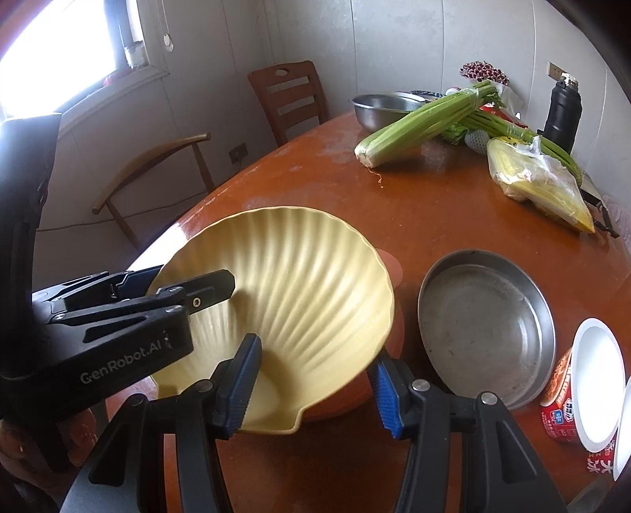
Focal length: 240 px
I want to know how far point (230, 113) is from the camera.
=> 35.6 in
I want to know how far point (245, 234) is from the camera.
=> 6.3 in
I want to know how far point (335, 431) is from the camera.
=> 5.1 in
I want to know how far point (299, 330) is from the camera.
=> 5.2 in
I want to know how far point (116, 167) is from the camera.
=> 22.9 in
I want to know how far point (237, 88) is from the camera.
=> 33.8 in
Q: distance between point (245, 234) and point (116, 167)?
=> 33.5 in
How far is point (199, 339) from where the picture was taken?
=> 5.3 in
